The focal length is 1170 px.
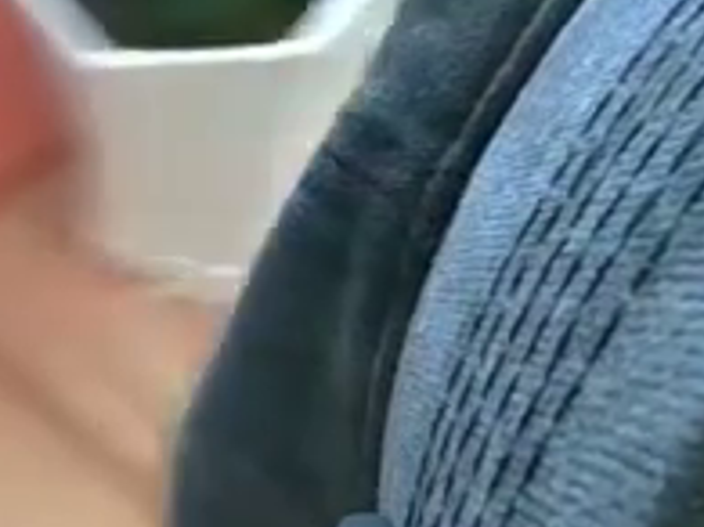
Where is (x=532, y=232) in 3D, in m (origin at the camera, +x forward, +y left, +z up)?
(0.087, -0.013, 0.002)

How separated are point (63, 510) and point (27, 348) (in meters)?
0.085

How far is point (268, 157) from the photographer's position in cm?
44.4

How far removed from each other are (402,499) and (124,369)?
1.337 feet

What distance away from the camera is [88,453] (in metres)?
0.462

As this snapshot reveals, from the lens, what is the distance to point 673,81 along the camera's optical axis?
3.18 inches

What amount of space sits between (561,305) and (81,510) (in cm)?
39.3

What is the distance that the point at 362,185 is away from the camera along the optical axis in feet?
0.432

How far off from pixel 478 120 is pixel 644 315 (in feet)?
0.164

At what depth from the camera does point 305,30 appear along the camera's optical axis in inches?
16.74

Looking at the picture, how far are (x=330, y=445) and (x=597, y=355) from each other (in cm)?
7.0

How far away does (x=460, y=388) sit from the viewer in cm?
8.9

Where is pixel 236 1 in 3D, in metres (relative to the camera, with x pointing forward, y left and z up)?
(0.429, 0.041, 0.092)

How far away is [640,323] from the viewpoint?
72 mm

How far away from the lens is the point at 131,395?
0.482m

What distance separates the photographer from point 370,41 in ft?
1.469

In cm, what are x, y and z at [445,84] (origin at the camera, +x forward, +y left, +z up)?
(12.4, -1.0, 1.8)

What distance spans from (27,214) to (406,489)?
48.5cm
